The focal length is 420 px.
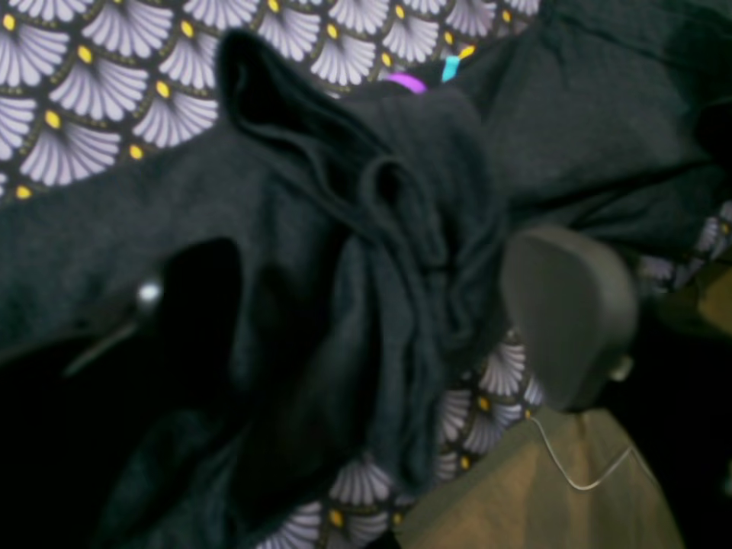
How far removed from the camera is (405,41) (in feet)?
0.622

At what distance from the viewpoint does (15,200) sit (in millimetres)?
141

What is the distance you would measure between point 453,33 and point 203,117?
12.1cm

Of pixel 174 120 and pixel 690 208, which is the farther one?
pixel 690 208

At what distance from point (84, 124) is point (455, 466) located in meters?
0.194

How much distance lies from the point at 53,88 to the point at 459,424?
0.199 m

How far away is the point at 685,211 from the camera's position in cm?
21.2

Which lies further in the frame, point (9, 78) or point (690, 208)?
point (690, 208)

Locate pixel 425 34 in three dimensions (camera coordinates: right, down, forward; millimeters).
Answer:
(28, -112, 192)

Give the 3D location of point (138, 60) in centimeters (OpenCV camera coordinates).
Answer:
(-8.4, -7.9, 15.9)

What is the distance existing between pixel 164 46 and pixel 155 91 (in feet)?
0.060

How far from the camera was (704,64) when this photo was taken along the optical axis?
211 millimetres

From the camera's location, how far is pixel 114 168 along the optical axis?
147 mm

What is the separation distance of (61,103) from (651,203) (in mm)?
262

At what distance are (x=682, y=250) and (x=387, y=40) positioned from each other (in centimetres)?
19.0

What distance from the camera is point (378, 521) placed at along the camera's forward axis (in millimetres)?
158

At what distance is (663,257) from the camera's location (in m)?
0.214

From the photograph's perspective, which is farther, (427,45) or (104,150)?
(427,45)

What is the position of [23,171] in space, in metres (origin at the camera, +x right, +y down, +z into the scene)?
(-0.116, -0.035, 0.147)

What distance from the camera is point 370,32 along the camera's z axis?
0.607 feet

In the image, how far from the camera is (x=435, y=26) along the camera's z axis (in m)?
0.193
